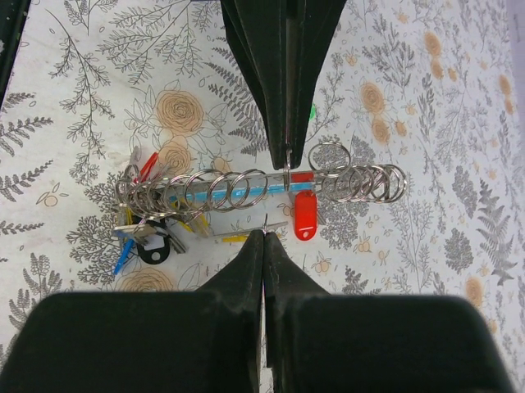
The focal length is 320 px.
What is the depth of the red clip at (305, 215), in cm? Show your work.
Physical size ≈ 2.0 cm
Endpoints: (294, 215), (316, 215)
Apparent size = 316 − 294 = 22 px
Depth = focal length × physical size / apparent size = 320 × 2.0 / 22 = 29.1 cm
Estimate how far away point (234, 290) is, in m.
0.081
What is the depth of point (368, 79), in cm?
38.5
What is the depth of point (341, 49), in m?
0.371
